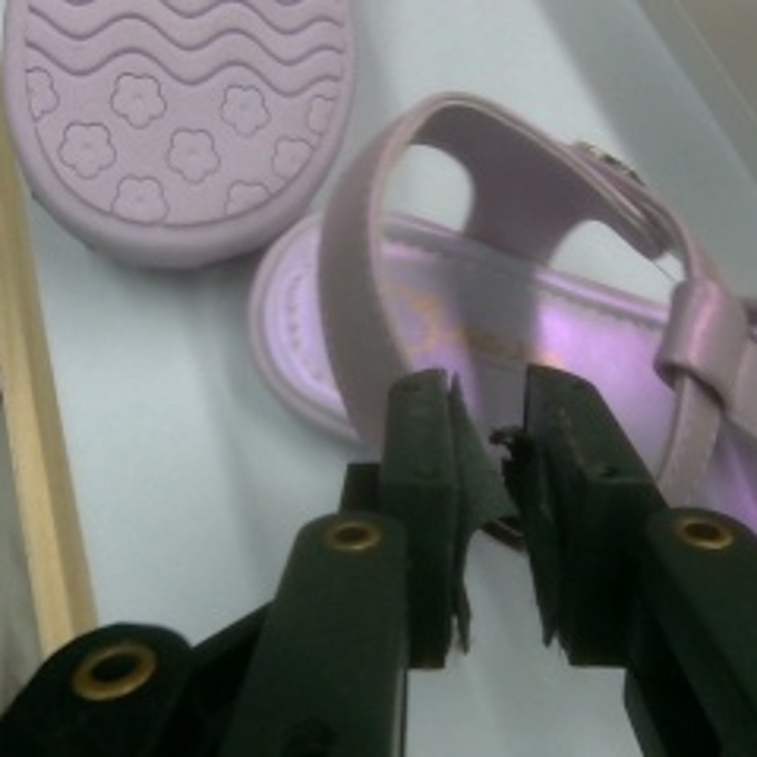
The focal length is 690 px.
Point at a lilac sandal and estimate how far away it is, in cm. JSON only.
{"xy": [178, 99], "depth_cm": 14.2}
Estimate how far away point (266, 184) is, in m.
0.147
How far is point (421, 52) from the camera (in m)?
0.228
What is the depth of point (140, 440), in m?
0.150
